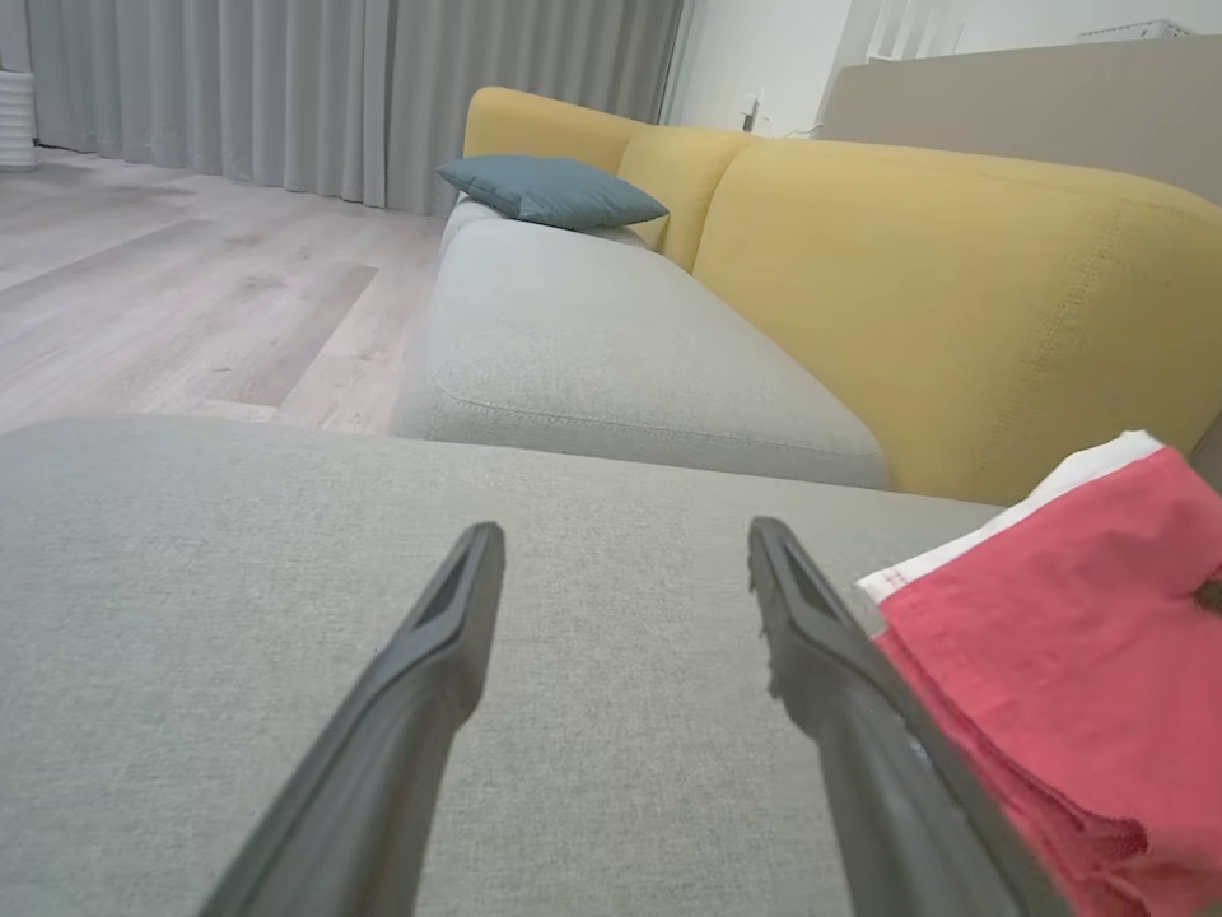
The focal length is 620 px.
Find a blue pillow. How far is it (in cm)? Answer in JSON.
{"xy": [550, 191], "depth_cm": 156.1}
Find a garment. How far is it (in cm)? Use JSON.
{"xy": [1105, 687], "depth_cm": 25.7}
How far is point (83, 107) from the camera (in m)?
2.88
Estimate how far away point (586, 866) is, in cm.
19.4
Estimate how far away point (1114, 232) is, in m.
0.58
